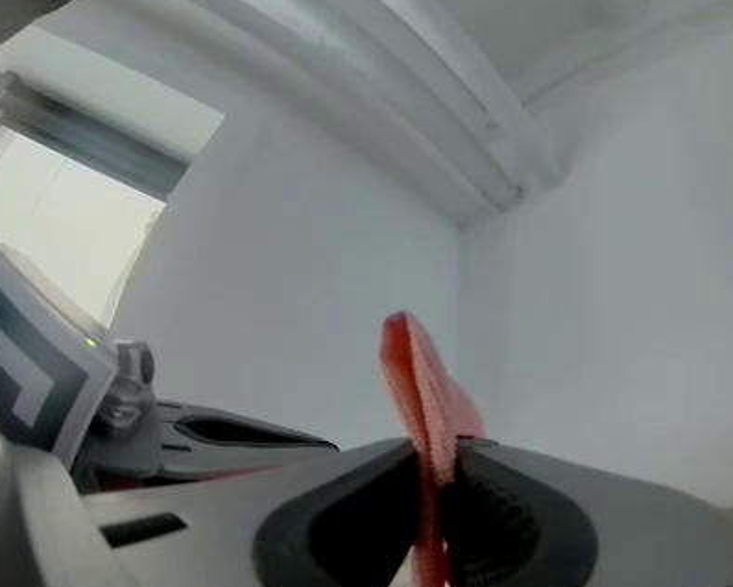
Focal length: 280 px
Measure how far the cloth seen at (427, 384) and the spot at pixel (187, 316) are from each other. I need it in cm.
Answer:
Approximately 67.6 cm
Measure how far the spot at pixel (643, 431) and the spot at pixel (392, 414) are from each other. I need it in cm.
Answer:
Approximately 73.1 cm
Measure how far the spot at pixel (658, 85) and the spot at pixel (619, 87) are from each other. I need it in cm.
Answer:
Approximately 18.8 cm
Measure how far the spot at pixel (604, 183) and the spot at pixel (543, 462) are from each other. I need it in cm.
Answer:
Approximately 114.5 cm
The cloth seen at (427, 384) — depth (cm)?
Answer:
Approximately 10.1 cm
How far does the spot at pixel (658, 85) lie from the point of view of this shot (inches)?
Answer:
Approximately 23.3 in
